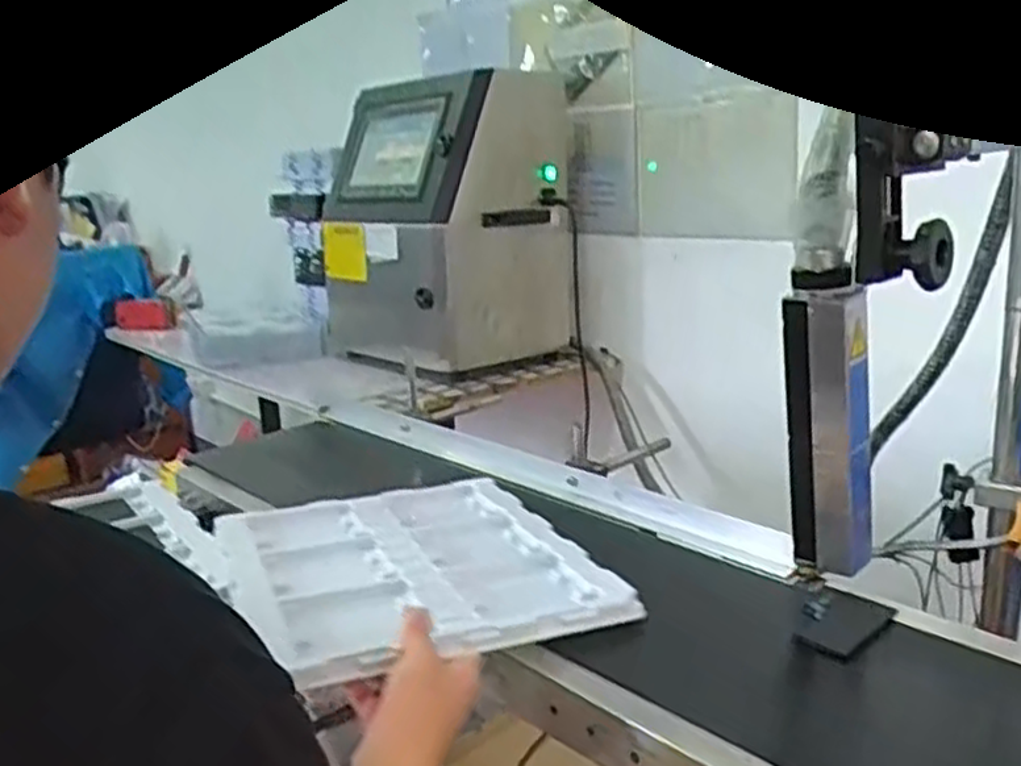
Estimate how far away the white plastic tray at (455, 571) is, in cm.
74.4
